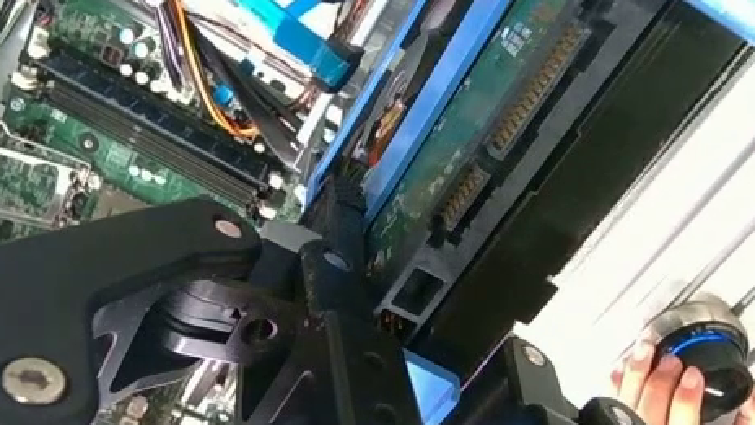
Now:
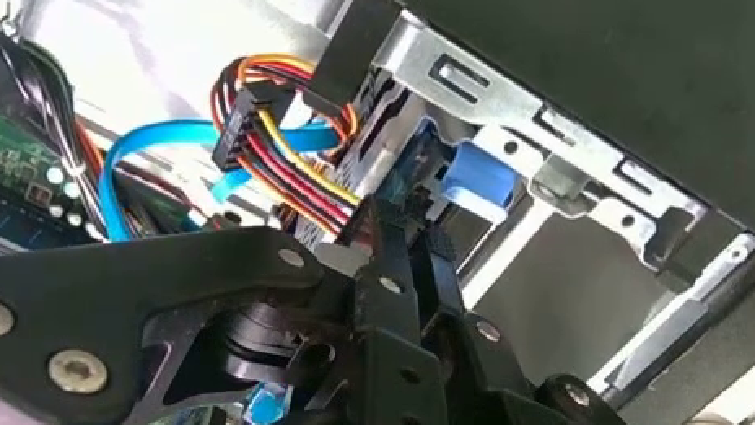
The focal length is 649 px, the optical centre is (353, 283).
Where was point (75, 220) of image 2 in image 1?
[142, 79]
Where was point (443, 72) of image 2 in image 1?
out of view
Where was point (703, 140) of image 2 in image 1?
out of view
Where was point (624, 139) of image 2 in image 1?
out of view
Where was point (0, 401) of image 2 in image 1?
moved
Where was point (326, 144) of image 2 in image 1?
out of view
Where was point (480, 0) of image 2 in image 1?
out of view
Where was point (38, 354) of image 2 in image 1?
on the gripper
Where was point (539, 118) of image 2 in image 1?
out of view
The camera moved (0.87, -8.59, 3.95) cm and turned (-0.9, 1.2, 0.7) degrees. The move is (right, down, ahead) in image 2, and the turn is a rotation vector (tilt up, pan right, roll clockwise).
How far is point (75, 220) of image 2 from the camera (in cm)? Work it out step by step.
Same point in image 1: (142, 79)
Lens distortion: small
Corrected for the turn = (142, 79) rotated by (0.9, -1.2, -0.7) degrees = (123, 69)
Parallax in y = 69 - 220 = -151 px
Pixels from centre = 69 - 283 = -214 px
Depth = (focal length * move down - pixels from centre * move ahead) / parallax = (649 * (-8.59) - (-214) * 3.95) / (-151) = (-5574.91 - (-845.3)) / (-151) = -4729.61 / (-151) = 31.3 cm
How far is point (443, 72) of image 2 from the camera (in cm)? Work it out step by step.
Same point in image 1: out of view, so can't triangulate
Depth by eye: about 12.8 cm
